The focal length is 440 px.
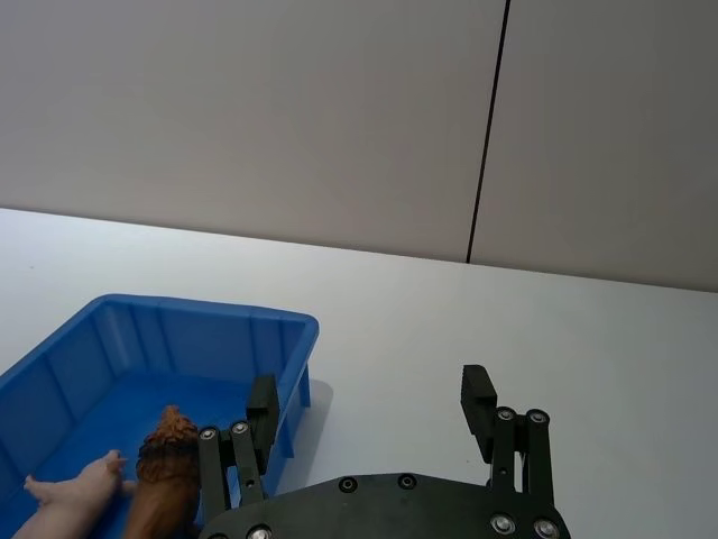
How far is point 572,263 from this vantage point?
51.2 cm

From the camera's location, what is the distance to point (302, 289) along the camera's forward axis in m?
0.485

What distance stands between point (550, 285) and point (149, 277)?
45.1 cm

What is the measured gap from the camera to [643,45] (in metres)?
0.398

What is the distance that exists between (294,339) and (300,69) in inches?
12.28

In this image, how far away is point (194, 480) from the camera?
234 mm

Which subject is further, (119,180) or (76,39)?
(119,180)

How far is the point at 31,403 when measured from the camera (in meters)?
0.277

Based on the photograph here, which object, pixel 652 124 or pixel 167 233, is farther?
pixel 167 233

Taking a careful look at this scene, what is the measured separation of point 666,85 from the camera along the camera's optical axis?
1.338ft

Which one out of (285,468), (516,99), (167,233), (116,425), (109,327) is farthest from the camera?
(167,233)

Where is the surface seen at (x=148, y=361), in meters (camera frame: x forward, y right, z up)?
(0.360, -0.171, -0.075)

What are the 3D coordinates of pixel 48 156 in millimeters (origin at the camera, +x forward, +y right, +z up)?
(591, -418, 153)

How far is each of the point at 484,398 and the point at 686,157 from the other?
418 mm

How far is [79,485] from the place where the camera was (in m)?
0.251

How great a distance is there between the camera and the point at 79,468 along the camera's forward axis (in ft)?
0.943

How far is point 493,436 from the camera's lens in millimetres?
148

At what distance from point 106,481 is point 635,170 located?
52.4cm

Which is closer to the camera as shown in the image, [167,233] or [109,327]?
[109,327]

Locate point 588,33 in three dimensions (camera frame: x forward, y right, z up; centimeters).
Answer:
(40.4, 21.3, 21.9)

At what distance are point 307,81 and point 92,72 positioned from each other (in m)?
0.265

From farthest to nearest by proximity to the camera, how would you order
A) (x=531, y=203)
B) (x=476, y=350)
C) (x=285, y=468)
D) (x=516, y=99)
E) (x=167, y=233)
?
(x=167, y=233)
(x=531, y=203)
(x=516, y=99)
(x=476, y=350)
(x=285, y=468)

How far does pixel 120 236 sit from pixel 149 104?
0.174 m
